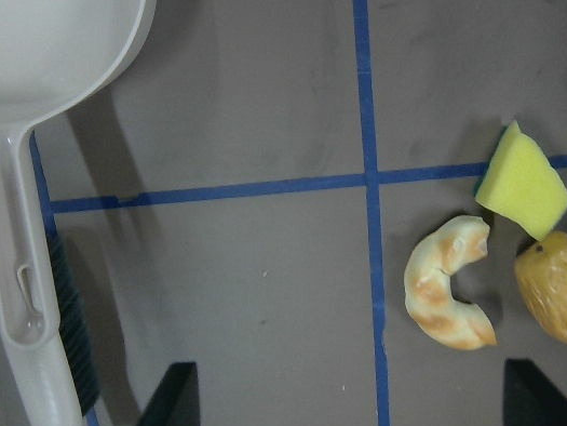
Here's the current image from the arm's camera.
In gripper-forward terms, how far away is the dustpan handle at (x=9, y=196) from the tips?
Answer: approx. 13.9 cm
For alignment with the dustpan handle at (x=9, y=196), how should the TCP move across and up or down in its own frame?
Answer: 19.3 cm to the left and 4.1 cm up
